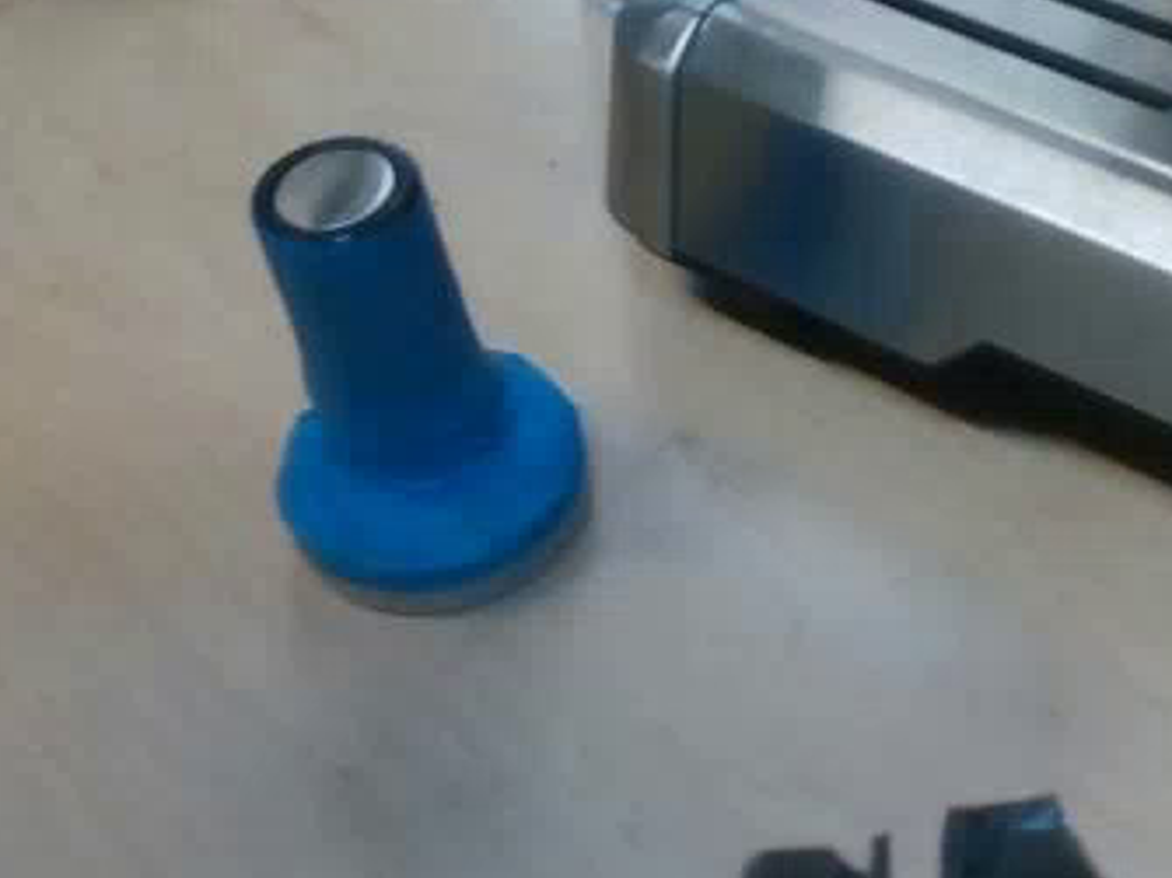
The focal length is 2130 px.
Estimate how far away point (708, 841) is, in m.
0.317
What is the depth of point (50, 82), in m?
0.458
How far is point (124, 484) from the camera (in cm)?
37.6
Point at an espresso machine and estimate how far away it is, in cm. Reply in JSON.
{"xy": [1114, 71], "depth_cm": 34.0}
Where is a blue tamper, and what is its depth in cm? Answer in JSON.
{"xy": [428, 466], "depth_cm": 34.3}
